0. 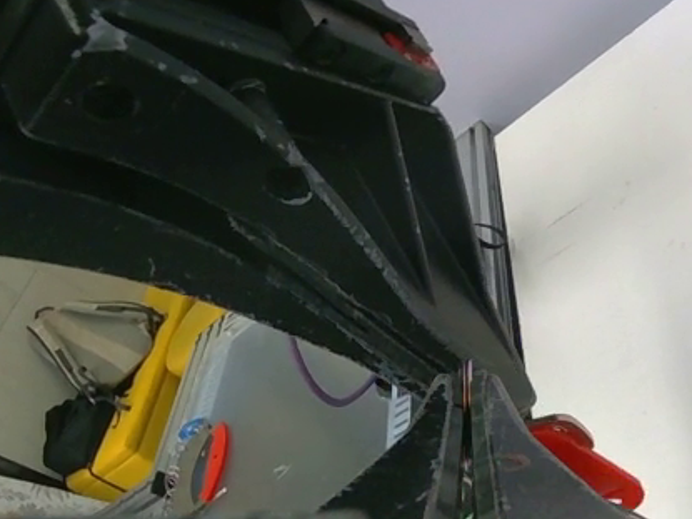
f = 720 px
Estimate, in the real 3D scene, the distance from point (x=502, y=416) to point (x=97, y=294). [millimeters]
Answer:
3244 mm
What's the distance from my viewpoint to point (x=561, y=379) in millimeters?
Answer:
497 mm
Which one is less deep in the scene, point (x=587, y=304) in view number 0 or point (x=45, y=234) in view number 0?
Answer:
point (x=45, y=234) in view number 0
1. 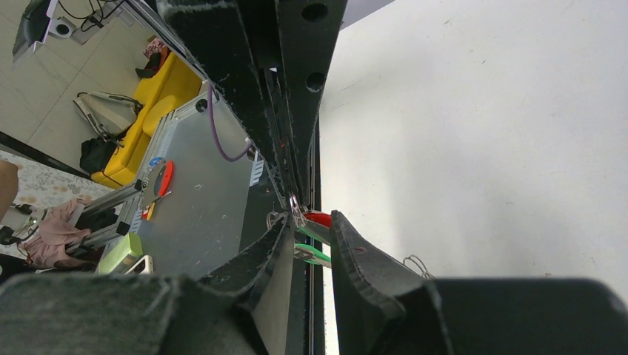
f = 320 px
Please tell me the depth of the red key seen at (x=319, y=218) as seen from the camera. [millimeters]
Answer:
176 mm
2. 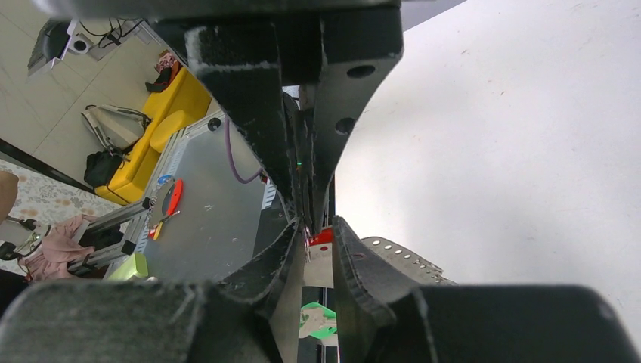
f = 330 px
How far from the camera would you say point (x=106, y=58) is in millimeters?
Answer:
2888 mm
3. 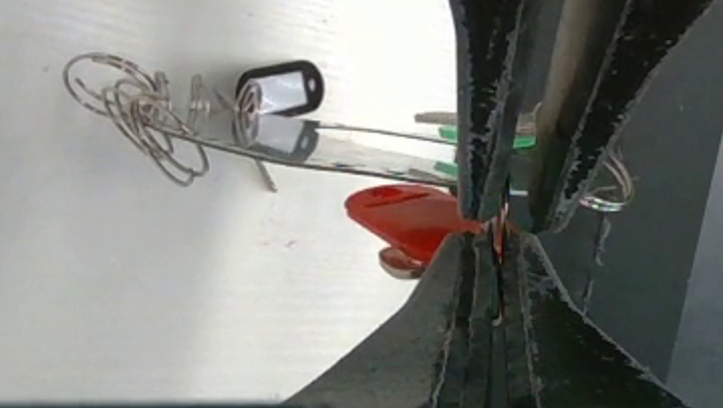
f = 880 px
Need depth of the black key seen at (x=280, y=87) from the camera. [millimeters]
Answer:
369 mm
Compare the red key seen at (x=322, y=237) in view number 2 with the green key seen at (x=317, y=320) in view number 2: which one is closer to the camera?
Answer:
the red key
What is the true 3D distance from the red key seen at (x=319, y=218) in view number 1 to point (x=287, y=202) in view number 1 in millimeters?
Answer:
20 mm
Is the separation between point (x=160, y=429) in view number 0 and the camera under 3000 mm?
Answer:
yes
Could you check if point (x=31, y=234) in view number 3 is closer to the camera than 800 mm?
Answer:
yes
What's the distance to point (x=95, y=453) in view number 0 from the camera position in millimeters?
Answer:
2601 mm
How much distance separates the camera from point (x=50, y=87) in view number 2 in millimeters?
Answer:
2406 mm
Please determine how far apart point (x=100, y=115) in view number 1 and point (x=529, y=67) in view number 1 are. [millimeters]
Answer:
2829 mm
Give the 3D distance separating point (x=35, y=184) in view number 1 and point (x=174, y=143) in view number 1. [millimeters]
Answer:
1815 mm
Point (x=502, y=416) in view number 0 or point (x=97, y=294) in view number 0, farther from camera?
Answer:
point (x=97, y=294) in view number 0
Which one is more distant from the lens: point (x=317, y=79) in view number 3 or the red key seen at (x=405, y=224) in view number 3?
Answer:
point (x=317, y=79) in view number 3
